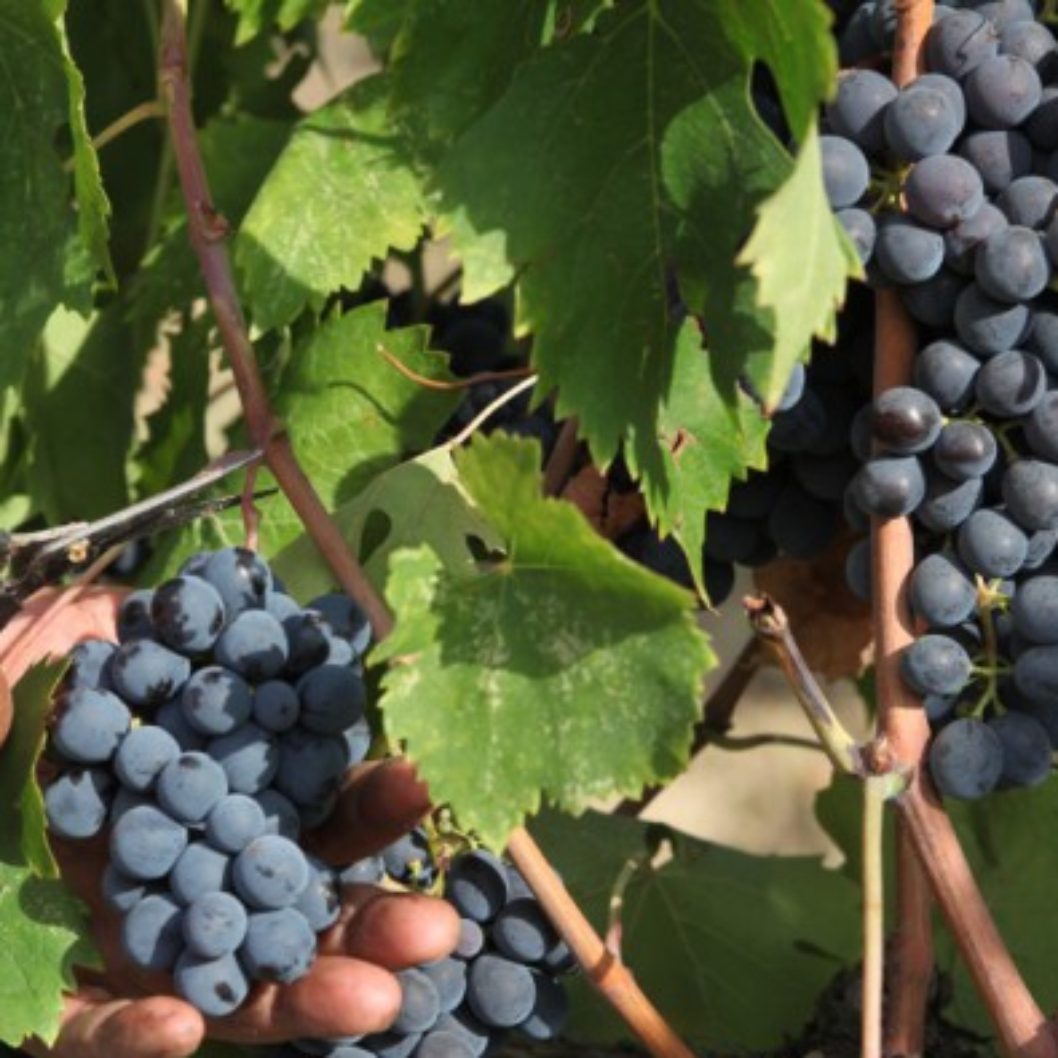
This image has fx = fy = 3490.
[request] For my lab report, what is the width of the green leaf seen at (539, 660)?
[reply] 10.3 centimeters
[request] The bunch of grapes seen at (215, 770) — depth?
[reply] 99.6 centimeters
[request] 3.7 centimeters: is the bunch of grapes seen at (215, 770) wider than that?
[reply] Yep
